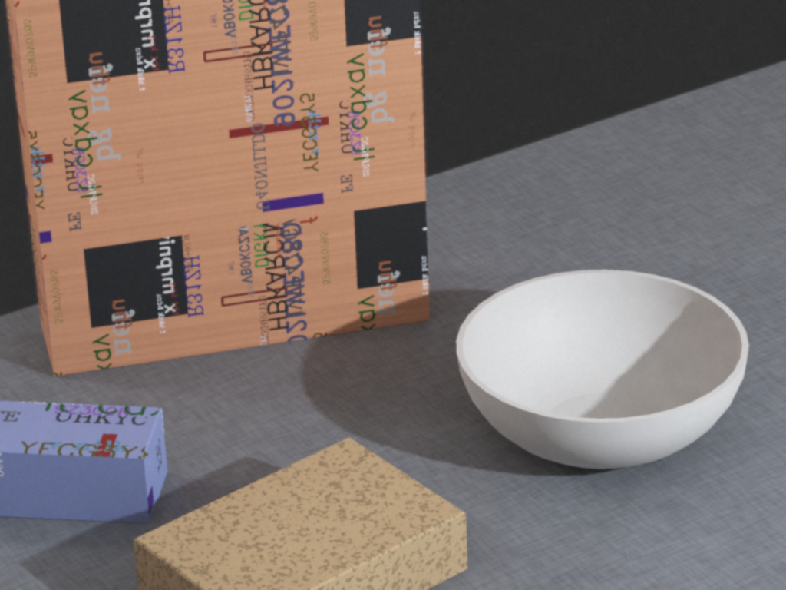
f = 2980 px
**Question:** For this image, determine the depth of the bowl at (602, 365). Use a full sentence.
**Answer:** The camera depth at the bowl at (602, 365) is 1.47 m.

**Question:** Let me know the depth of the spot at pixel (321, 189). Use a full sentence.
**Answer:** The spot at pixel (321, 189) has a depth from the camera of 1.47 m.

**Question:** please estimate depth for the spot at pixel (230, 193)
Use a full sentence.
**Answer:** The range from the camera to the spot at pixel (230, 193) is 1.46 m.

